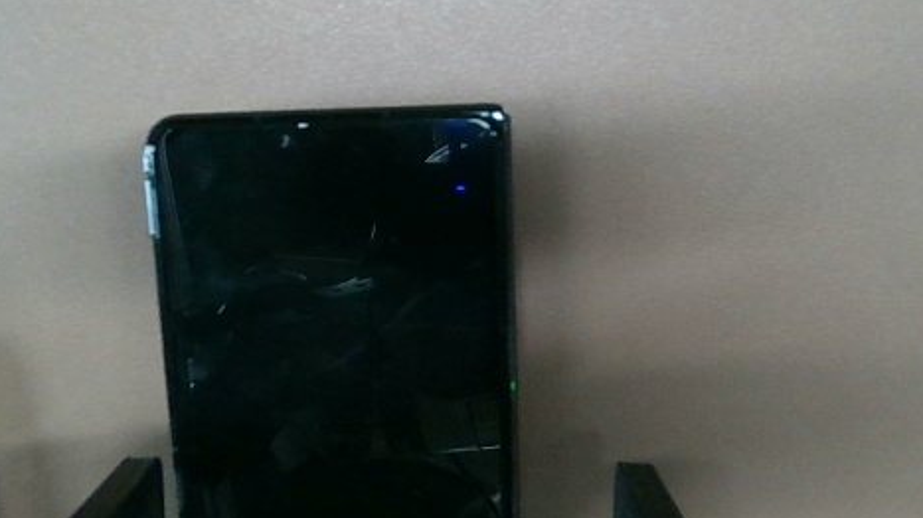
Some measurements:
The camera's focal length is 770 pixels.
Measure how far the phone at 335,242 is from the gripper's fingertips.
6 cm

